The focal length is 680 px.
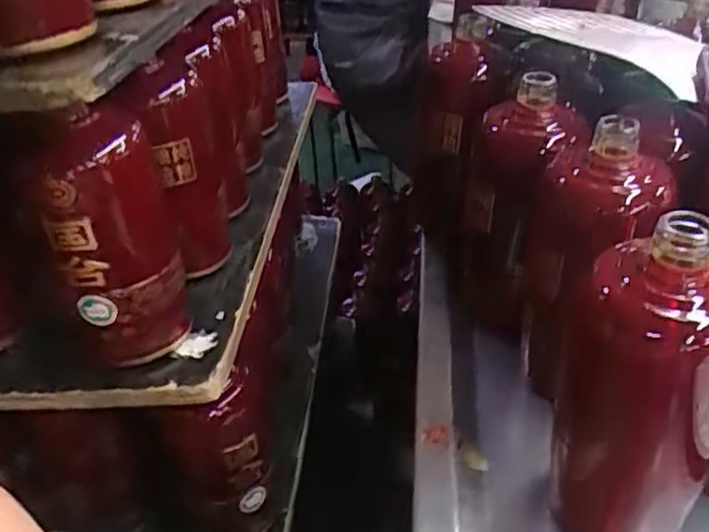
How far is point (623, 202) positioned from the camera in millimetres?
380

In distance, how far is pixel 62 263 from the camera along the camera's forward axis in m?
0.425

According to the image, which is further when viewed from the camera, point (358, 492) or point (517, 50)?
point (358, 492)

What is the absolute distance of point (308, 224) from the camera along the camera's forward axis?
3.321 feet

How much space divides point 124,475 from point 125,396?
0.161m

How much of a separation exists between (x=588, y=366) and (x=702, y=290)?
79mm

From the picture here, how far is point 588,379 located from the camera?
0.349 m

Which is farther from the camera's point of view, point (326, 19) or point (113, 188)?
point (326, 19)

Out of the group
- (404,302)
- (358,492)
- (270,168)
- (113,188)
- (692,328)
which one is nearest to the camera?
(692,328)

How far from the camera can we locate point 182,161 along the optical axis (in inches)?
19.52

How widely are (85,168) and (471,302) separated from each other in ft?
1.018

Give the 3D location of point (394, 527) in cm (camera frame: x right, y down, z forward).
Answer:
(8.0, 52.2, 135.3)

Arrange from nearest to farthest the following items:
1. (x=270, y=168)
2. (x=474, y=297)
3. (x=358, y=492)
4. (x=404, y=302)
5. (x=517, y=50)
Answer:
1. (x=474, y=297)
2. (x=517, y=50)
3. (x=270, y=168)
4. (x=404, y=302)
5. (x=358, y=492)

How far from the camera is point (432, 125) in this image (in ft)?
2.240

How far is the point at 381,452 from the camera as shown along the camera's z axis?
1.354 m

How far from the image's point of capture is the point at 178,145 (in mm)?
491

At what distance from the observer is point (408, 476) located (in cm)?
132.8

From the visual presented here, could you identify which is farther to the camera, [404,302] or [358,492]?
[358,492]

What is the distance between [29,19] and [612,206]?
1.103 feet

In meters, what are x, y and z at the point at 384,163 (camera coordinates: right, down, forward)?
(0.088, -0.296, 1.956)

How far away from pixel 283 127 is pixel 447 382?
1.316 feet

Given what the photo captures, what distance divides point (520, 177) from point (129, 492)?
0.427m

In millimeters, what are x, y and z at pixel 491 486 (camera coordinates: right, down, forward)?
(84, 135, 409)
